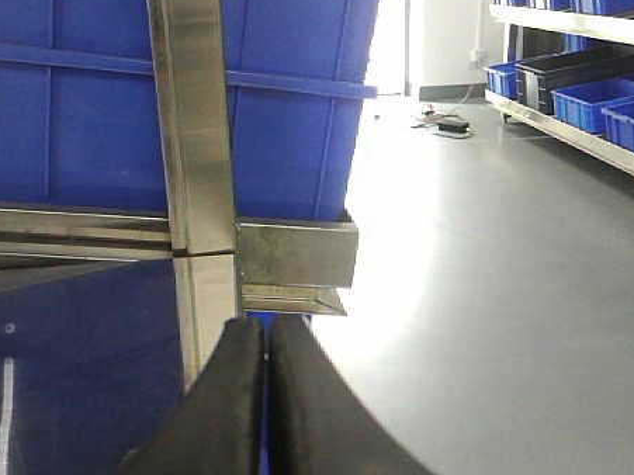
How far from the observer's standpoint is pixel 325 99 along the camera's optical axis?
0.72m

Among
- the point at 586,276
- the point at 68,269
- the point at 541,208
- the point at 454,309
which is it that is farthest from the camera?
the point at 541,208

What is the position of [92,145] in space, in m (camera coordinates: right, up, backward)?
(-0.233, 0.095, -0.704)

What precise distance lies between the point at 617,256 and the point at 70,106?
2.44m

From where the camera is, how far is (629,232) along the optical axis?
290.0 centimetres

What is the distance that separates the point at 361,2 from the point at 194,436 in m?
0.67

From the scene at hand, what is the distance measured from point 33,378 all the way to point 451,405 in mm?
1542

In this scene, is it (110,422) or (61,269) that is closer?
(110,422)

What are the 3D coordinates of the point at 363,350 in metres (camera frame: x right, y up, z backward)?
(0.137, -0.339, -2.126)

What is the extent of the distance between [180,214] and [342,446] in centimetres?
58.6

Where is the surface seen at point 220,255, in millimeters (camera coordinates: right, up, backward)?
(-93, -17, -662)

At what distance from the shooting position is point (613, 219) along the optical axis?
3.01 m

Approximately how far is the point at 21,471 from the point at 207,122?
0.33m

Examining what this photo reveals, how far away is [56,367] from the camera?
479 mm

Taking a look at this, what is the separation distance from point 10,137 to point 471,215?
8.641 ft

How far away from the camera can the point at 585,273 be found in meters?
2.57

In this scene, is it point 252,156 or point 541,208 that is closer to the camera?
point 252,156

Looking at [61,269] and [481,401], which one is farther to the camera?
[481,401]

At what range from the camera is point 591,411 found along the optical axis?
72.30 inches

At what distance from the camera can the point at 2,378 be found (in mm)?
465

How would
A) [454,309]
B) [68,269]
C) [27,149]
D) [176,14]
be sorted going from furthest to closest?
[454,309] → [27,149] → [68,269] → [176,14]

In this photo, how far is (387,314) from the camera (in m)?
2.33

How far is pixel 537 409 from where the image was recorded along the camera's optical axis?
6.065 feet
